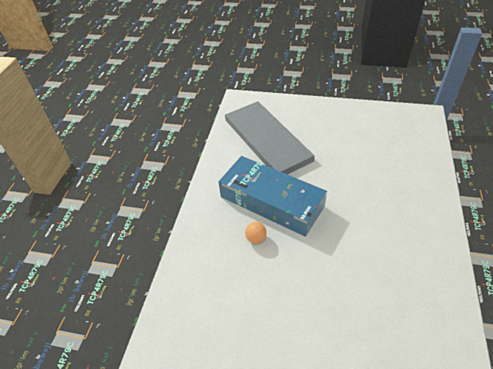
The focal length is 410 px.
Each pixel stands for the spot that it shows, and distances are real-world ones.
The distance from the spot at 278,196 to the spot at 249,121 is 28.6 cm.
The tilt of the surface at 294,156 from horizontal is 0°.
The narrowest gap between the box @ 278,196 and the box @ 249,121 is 1.9 cm.
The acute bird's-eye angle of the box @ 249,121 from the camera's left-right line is 59°.
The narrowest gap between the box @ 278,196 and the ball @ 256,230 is 3.2 cm.
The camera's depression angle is 48°.
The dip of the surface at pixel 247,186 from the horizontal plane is 0°.
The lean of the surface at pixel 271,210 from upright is 1°.
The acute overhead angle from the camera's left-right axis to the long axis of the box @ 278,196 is 32°.
